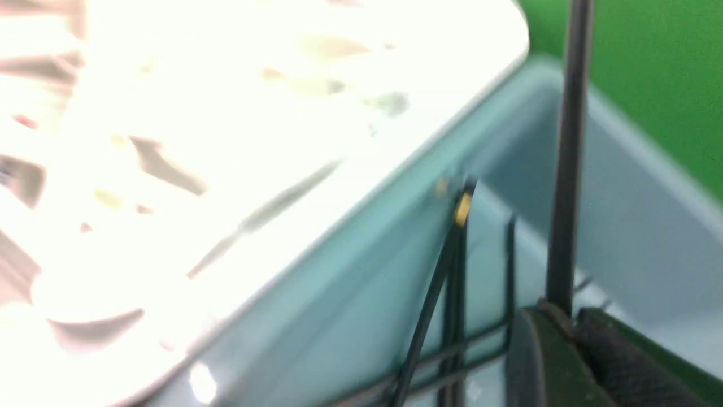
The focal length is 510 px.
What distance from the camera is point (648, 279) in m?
0.331

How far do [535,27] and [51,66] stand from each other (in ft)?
0.817

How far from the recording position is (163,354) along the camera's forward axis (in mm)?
145

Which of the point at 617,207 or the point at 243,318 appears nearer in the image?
the point at 243,318

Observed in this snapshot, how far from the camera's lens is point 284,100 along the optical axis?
0.260 metres

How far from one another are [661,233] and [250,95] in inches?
9.86

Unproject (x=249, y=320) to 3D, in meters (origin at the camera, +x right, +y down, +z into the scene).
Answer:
(-0.038, 0.033, 0.159)

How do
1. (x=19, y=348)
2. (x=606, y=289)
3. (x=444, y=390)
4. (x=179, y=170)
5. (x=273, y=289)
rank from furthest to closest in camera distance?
(x=606, y=289) > (x=444, y=390) > (x=179, y=170) > (x=273, y=289) > (x=19, y=348)

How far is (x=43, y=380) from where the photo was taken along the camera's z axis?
0.437 feet

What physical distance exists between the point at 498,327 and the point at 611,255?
0.306 ft

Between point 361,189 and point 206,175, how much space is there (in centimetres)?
8.7

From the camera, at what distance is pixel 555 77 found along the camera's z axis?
0.933 ft

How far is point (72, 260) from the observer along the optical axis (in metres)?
0.170

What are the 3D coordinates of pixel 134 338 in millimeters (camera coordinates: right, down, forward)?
(-67, 35, 146)

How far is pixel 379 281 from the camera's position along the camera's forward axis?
0.294m

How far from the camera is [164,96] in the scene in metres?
0.245

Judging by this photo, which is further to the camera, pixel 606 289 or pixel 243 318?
pixel 606 289
